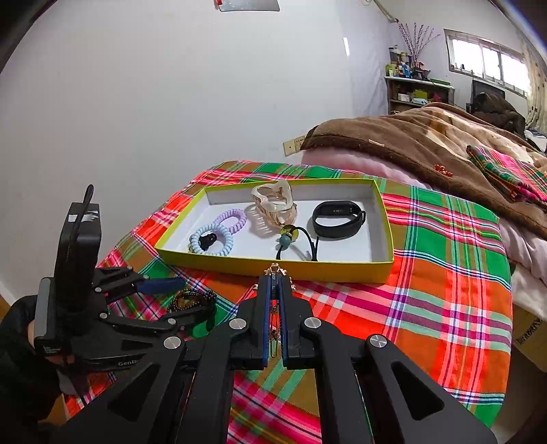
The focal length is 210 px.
Input: Tell me by how much the spot at (x=200, y=83) is farther from the camera than the spot at (x=338, y=172).
Output: 0.400 m
Input: Say how far the spot at (x=338, y=172) is from the spot at (x=200, y=83).
Output: 0.830 m
Input: How far from the camera would you say the spot at (x=195, y=328) is?
Output: 0.184 m
Input: Camera-to-spot at (x=327, y=86) range?
Output: 1.183 m
Input: How much distance separates the camera from the spot at (x=178, y=72)?
Output: 0.672 m
Input: What's the camera depth reading for the spot at (x=128, y=138)?
Output: 0.682 m
Input: Find the distance between the spot at (x=338, y=286) and the camera.
Output: 0.193 m
